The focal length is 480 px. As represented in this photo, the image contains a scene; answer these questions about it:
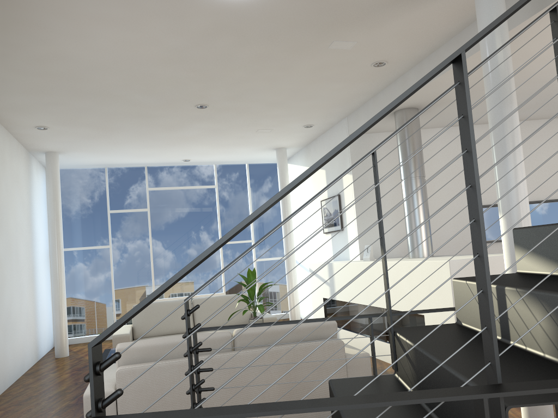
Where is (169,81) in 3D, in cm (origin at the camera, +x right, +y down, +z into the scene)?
(-87, -111, 382)

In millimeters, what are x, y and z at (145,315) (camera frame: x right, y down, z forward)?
(-1417, 998, 5137)

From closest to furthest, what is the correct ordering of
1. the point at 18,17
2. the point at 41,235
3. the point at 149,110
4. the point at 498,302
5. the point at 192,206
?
the point at 498,302
the point at 18,17
the point at 149,110
the point at 41,235
the point at 192,206

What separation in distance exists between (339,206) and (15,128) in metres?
3.44

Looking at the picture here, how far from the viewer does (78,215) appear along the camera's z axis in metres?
6.72

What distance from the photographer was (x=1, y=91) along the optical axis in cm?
373

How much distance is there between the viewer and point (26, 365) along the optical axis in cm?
494

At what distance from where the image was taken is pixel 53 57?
10.6 feet

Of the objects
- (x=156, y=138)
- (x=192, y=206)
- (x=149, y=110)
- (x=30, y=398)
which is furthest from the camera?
(x=192, y=206)

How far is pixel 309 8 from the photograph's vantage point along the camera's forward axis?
286cm

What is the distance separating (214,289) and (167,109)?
3.35m

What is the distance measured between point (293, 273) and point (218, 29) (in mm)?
3906

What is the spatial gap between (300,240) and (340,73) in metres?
3.39

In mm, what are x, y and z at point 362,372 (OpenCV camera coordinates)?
(494, 889, 2853)

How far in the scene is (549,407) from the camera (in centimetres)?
242

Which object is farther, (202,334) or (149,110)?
(149,110)

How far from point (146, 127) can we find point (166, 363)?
10.2 ft

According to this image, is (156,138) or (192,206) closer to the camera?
(156,138)

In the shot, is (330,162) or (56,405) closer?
(56,405)

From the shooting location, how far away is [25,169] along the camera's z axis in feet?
17.8

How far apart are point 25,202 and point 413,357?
16.6 ft

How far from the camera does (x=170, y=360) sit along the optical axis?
2602 mm

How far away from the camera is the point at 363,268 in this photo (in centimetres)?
437
